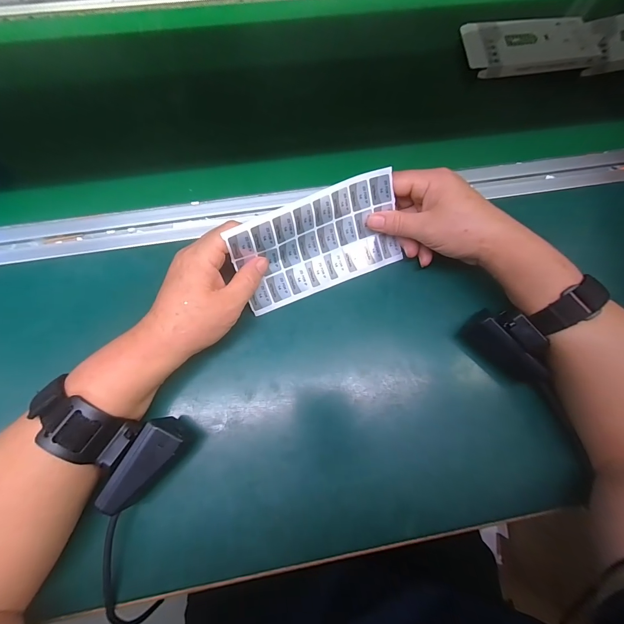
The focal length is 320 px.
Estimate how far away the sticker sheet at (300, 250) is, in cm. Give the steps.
Endpoints: (233, 268), (394, 204)
True size ~ 16.0 cm
Apparent size = sqrt((394 - 233)**2 + (268 - 204)**2) = 173 px
Distance from the camera = focal length * true size / apparent size = 320 * 16.0 / 173 = 29.6 cm
